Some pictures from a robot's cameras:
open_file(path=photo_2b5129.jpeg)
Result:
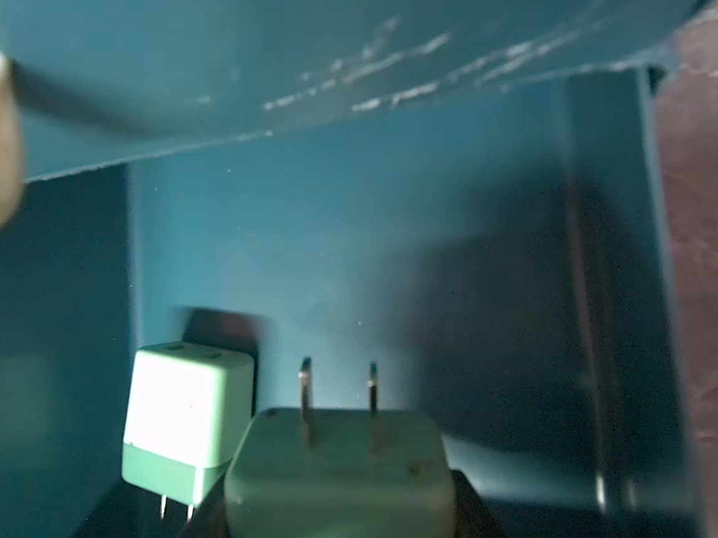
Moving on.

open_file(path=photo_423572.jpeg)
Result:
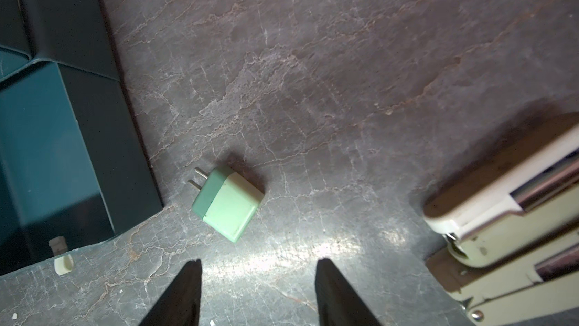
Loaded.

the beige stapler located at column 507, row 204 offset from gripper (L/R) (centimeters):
right 15.2
